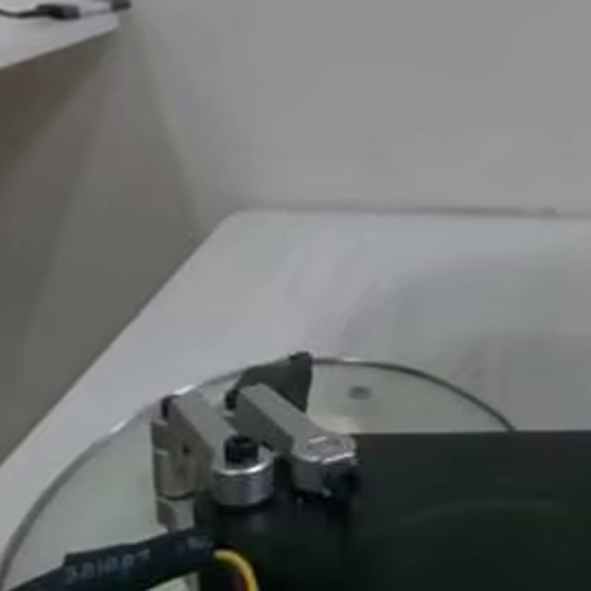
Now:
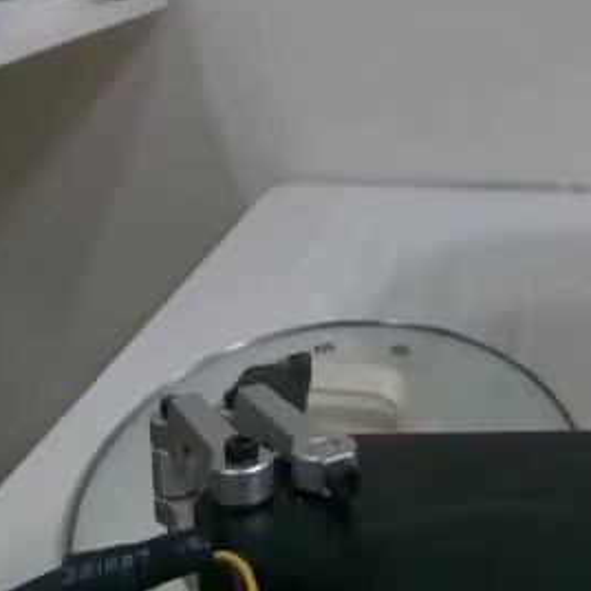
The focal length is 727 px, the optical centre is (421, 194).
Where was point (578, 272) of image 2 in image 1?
[547, 302]
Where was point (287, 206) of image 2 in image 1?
[246, 235]
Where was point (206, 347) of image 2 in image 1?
[154, 390]
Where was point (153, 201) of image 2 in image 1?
[106, 230]
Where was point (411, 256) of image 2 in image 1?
[373, 288]
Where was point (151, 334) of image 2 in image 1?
[95, 376]
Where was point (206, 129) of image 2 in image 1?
[161, 154]
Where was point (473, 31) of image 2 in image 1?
[436, 54]
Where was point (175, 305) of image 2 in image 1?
[122, 344]
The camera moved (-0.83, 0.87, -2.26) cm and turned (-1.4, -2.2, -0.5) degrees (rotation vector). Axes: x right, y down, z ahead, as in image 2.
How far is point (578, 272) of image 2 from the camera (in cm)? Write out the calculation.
Match in image 1: (547, 302)
Lens distortion: small
Without the rotation = (547, 302) rotated by (1.4, 2.2, 0.5) degrees = (575, 286)
Disparity in y = 286 − 272 = 14 px
Pixels from centre = 286 − 194 = 92 px
Depth = (focal length × move down − pixels from centre × move ahead) ÷ disparity = (727 × 0.87 − 92 × (-2.26)) ÷ 14 = (632.49 − (-207.92)) ÷ 14 = 840.41 ÷ 14 = 60.0 cm
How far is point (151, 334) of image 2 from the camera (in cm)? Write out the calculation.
Match in image 1: (95, 376)
Lens distortion: small
Without the rotation = (95, 376) rotated by (1.4, 2.2, 0.5) degrees = (128, 352)
Disparity in x = 128 − 151 = -23 px
Pixels from centre = 128 − 421 = -293 px
Depth = (focal length × move right − pixels from centre × move ahead) ÷ disparity = (727 × (-0.83) − (-293) × (-2.26)) ÷ (-23) = (-603.41 − 662.18) ÷ (-23) = -1265.59 ÷ (-23) = 55.0 cm
